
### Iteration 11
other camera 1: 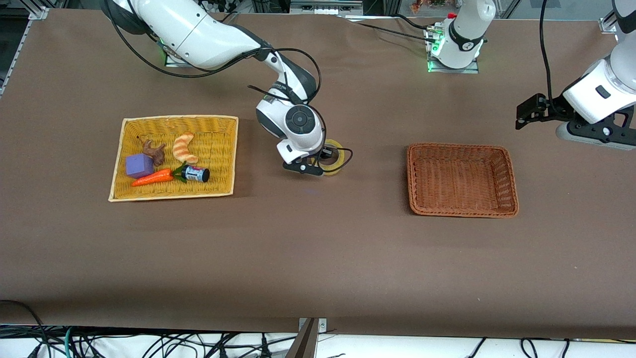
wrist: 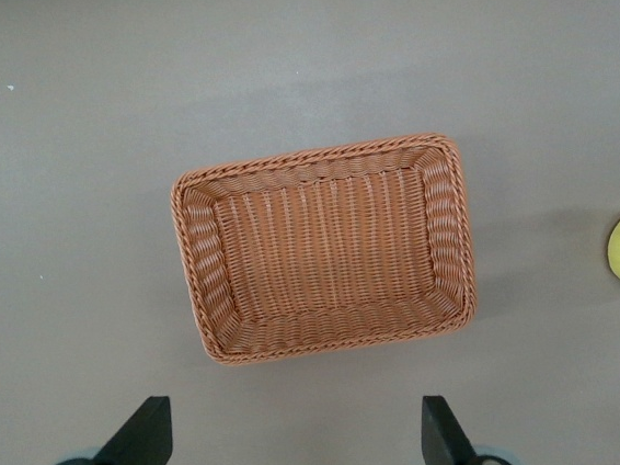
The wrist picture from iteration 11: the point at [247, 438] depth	0.603 m

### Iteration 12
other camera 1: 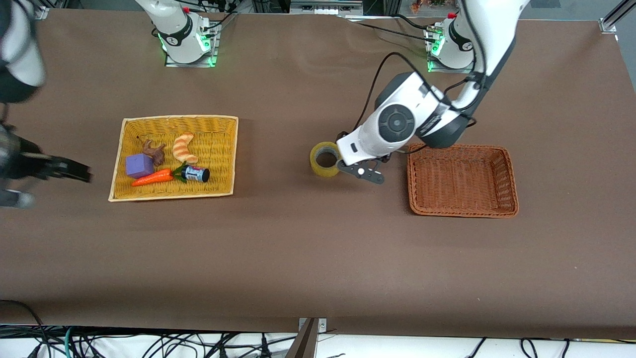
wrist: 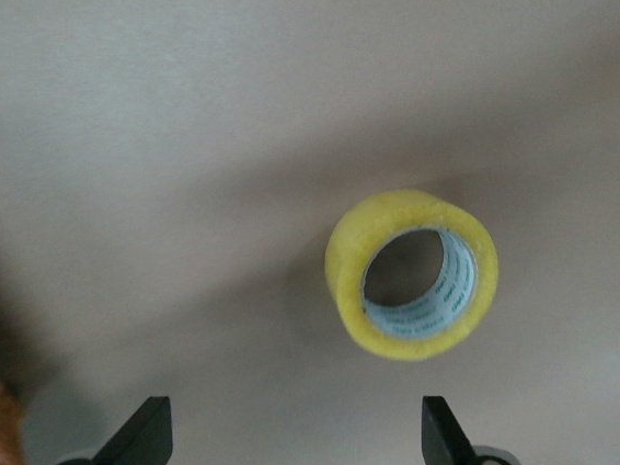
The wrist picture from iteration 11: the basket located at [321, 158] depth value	0.486 m
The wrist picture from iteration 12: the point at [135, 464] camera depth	0.122 m
